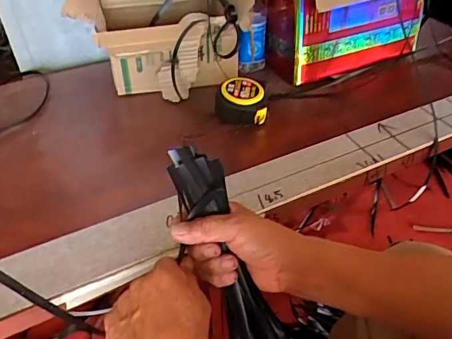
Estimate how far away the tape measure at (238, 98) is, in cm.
70.5
